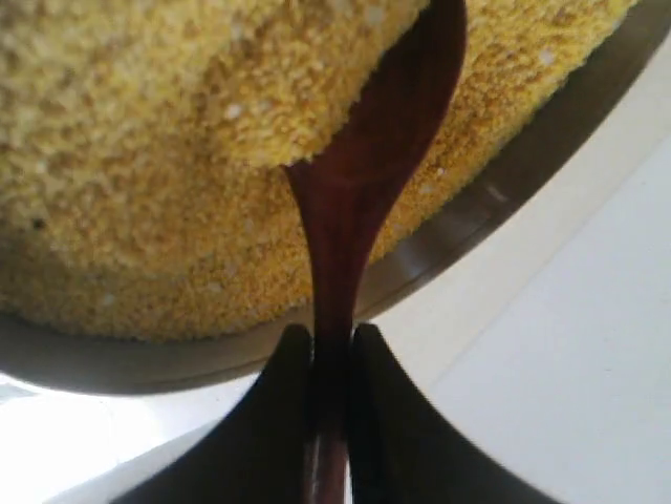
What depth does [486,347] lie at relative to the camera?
739mm

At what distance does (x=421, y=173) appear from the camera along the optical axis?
0.460ft

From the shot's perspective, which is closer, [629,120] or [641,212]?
[629,120]

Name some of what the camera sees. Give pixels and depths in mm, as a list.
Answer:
- yellow millet [157,189]: 83 mm
- metal bowl [493,200]: 152 mm
- wooden spoon [361,200]: 97 mm

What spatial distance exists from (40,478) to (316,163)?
0.251 metres

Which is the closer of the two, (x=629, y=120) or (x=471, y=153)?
(x=471, y=153)

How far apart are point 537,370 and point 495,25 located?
0.649m

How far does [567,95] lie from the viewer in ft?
0.447

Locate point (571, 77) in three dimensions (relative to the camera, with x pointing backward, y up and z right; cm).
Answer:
(-13.3, 3.9, 6.1)

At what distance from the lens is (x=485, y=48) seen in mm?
114

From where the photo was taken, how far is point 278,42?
0.071 meters

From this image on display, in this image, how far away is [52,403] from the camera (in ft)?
0.717

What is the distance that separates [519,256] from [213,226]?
45.2cm

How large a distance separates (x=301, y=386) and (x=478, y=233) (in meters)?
0.084

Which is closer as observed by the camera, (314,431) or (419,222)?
(314,431)

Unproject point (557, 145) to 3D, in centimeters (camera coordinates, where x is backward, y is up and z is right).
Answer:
(-14.1, 2.3, 6.1)

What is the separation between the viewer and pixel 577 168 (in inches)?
16.09

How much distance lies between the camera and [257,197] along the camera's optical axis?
0.105 m
